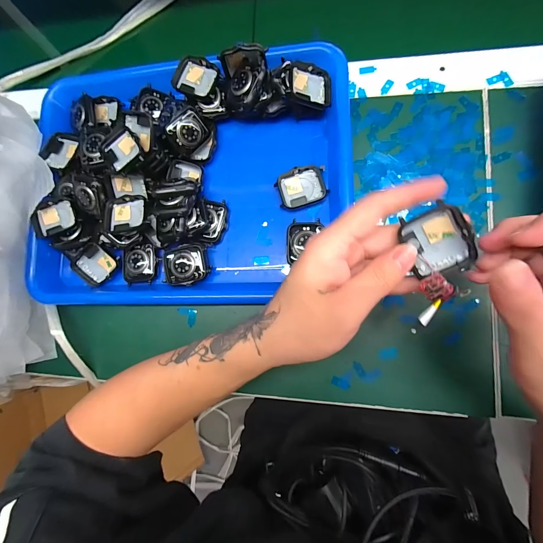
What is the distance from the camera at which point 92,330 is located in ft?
1.010

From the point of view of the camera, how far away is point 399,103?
28.3 centimetres

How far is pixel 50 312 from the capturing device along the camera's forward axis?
11.57 inches

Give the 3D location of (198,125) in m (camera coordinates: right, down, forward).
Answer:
(-0.074, -0.148, 0.285)

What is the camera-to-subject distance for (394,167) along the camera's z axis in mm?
277

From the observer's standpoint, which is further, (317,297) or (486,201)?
(486,201)

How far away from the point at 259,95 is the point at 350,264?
19.4 centimetres

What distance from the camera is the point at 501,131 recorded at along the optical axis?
0.872ft

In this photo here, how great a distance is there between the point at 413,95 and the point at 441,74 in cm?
3.3

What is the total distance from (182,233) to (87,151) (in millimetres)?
126

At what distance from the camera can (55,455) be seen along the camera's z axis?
23.1cm

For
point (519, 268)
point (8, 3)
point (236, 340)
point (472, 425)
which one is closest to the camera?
point (519, 268)

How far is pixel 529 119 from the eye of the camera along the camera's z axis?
0.859 feet

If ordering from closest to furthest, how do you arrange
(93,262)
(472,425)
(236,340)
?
1. (236,340)
2. (93,262)
3. (472,425)

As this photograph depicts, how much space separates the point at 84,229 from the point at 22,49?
2.506 feet

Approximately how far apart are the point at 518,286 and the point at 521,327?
0.075 feet

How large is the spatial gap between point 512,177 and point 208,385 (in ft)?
1.052

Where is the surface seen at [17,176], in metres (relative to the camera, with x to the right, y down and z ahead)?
(-0.257, -0.096, 0.286)

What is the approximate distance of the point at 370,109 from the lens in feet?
0.941

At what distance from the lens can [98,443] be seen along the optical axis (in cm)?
23.3

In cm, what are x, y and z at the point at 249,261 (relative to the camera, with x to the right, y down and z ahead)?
(-2.2, -1.0, 28.9)

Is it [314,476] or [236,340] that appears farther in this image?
[314,476]
